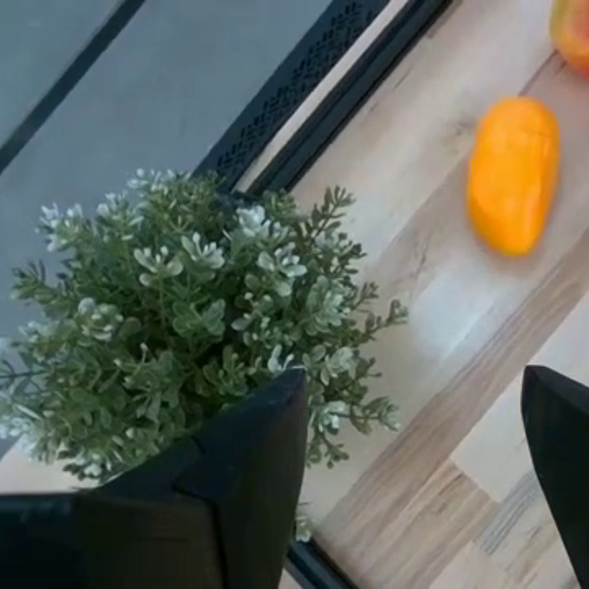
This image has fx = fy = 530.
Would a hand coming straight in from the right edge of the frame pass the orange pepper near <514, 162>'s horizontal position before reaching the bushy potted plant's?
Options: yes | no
yes
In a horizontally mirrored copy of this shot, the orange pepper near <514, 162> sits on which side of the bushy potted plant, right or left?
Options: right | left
left
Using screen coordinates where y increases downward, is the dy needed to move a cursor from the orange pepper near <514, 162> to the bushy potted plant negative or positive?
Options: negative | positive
positive
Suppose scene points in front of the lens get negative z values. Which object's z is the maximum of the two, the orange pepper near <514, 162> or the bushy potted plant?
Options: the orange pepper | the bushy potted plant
the bushy potted plant
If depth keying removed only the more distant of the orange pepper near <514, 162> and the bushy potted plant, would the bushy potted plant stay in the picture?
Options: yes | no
yes
